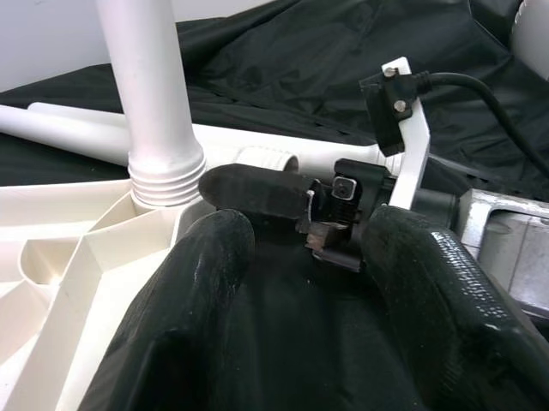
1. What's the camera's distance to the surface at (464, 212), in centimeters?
15.3 cm
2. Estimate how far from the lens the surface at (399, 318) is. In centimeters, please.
7.9 cm
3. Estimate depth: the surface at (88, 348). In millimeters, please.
166 mm
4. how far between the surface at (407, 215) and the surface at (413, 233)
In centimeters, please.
1.1 cm
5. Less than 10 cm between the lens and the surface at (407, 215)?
yes
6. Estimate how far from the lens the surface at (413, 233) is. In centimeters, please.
7.4 cm
